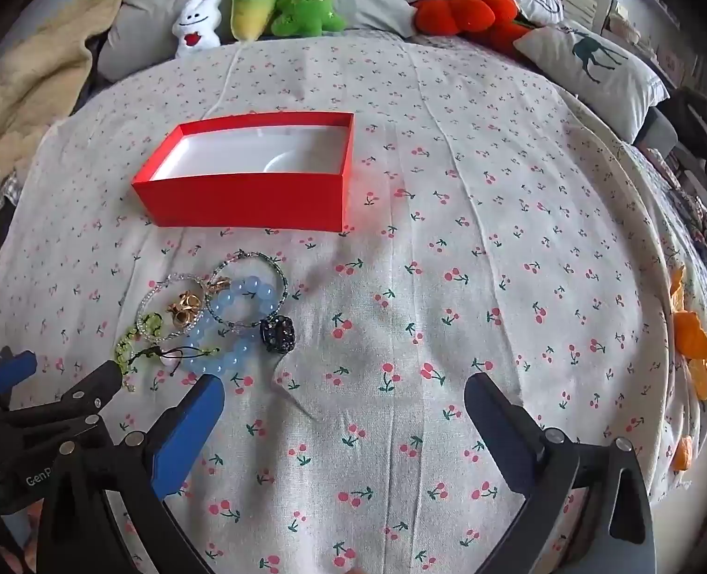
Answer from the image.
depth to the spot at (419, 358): 17 centimetres
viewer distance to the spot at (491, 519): 11 centimetres
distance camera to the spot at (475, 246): 22 centimetres
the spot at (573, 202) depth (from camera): 25 centimetres
